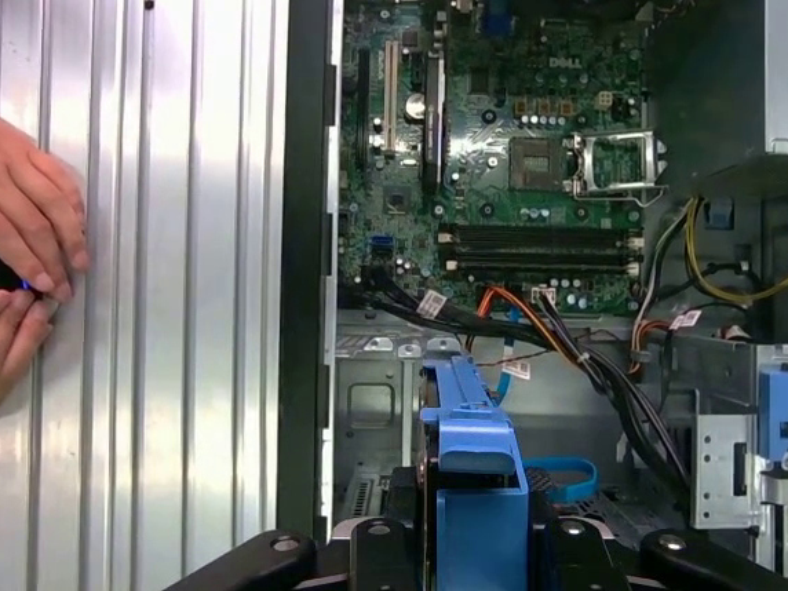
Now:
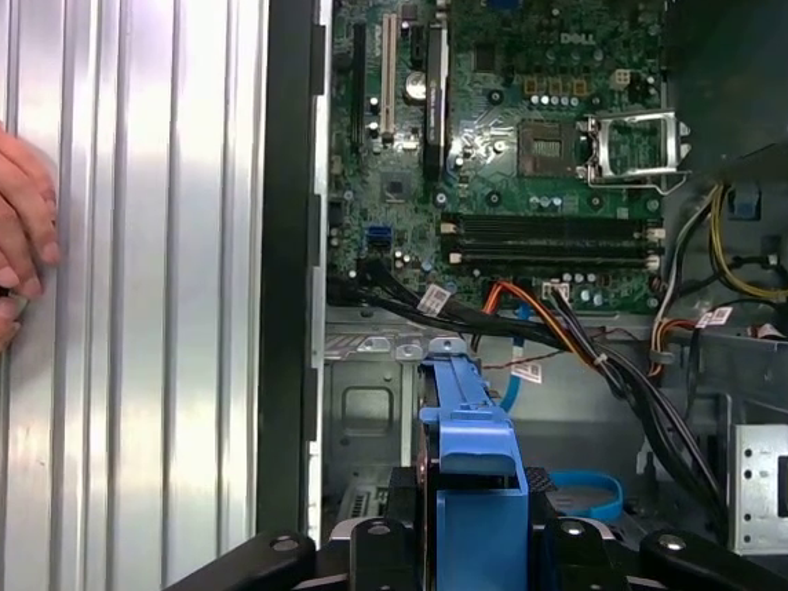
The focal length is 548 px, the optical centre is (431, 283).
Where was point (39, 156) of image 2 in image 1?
[69, 171]
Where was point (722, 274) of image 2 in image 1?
[696, 280]
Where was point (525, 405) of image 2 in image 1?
[515, 400]
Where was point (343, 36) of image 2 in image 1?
[349, 61]
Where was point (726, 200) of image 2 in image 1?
[702, 211]
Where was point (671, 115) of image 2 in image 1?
[650, 133]
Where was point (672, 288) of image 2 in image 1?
[652, 292]
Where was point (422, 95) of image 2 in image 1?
[421, 115]
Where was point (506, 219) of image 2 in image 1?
[498, 229]
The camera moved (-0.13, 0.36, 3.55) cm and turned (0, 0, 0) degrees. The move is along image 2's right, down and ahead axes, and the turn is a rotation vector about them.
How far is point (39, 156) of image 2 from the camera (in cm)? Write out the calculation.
Match in image 1: (69, 171)
Lens distortion: small
With the camera's turn undone = (69, 171) rotated by (0, 0, 0) degrees = (69, 171)
Disparity in x = 69 - 39 = 30 px
Pixels from centre = 69 - 431 = -362 px
Depth = (focal length × move right - pixels from centre × move ahead) / disparity = (548 × (-0.13) - (-362) × 3.55) / 30 = (-71.24 - (-1285.1)) / 30 = 1213.86 / 30 = 40.5 cm
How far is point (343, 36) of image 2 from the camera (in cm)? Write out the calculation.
Match in image 1: (349, 61)
Lens distortion: small
With the camera's turn undone = (349, 61) rotated by (0, 0, 0) degrees = (349, 61)
Disparity in y = 61 - 36 = 25 px
Pixels from centre = 61 - 283 = -222 px
Depth = (focal length × move down - pixels from centre × move ahead) / disparity = (548 × 0.36 - (-222) × 3.55) / 25 = (197.28 - (-788.1)) / 25 = 985.38 / 25 = 39.4 cm
